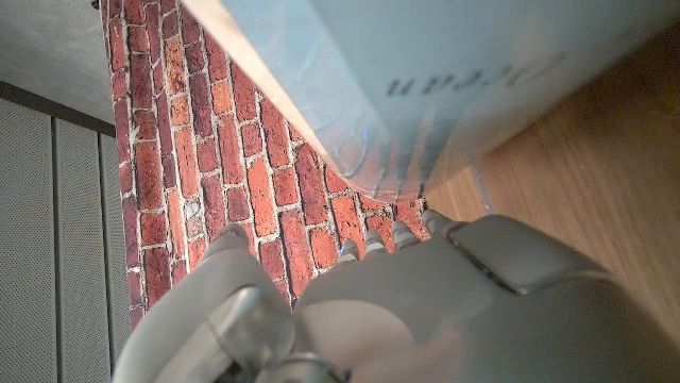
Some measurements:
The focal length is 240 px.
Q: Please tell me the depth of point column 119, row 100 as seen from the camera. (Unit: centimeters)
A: 72.6
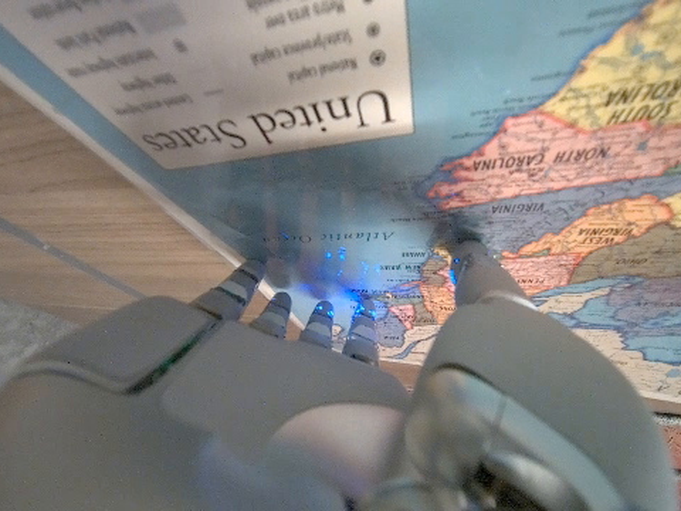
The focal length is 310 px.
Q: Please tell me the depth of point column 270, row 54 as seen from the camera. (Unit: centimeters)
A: 8.2
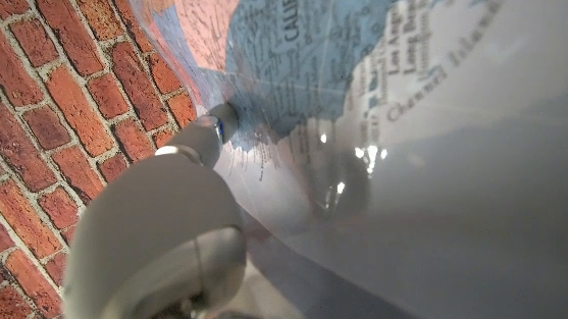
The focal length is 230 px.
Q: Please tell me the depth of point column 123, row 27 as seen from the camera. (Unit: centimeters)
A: 48.4
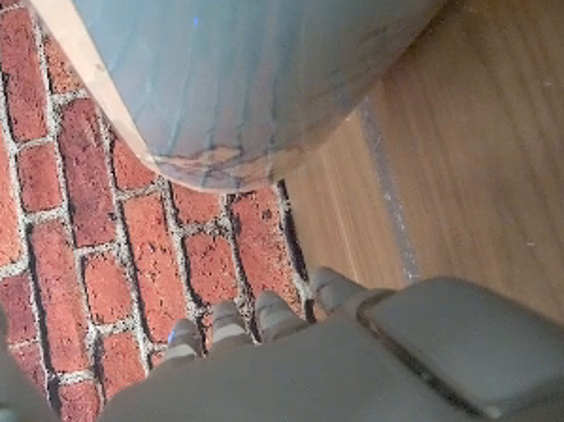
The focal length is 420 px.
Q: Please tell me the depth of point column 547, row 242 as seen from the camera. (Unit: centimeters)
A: 18.6
